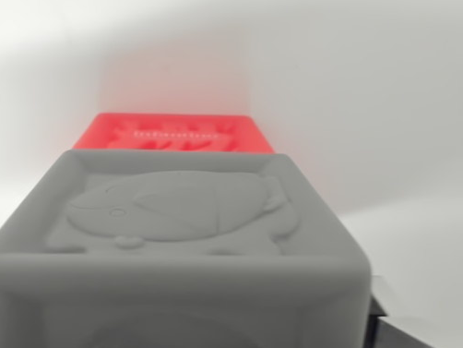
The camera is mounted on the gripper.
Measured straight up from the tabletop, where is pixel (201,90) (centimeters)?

0.0 cm

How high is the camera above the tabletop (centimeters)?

16.2 cm

